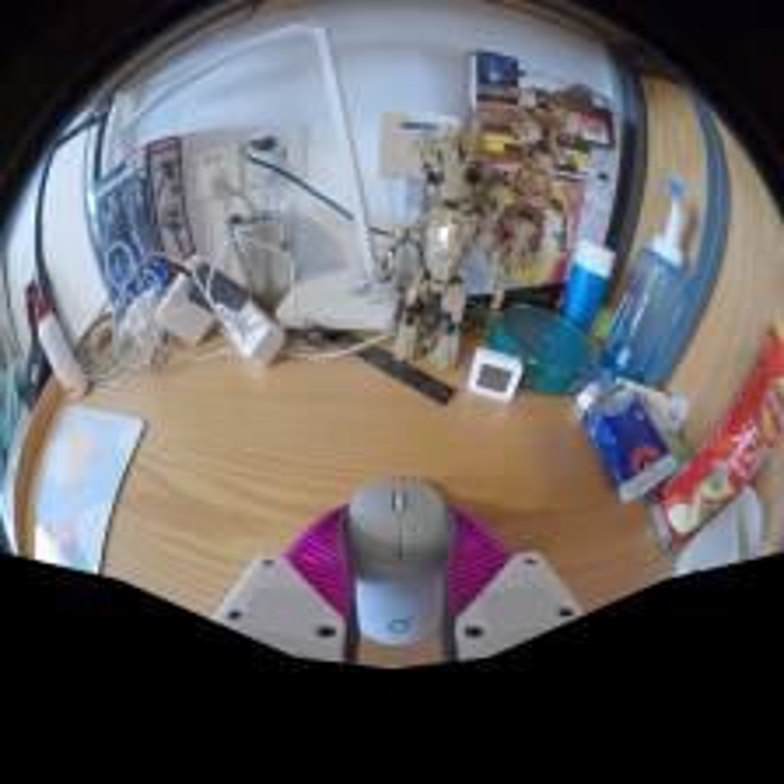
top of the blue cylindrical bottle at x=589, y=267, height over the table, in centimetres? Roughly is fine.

Its top is 13 centimetres up.

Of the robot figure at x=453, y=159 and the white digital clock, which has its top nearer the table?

It's the white digital clock.

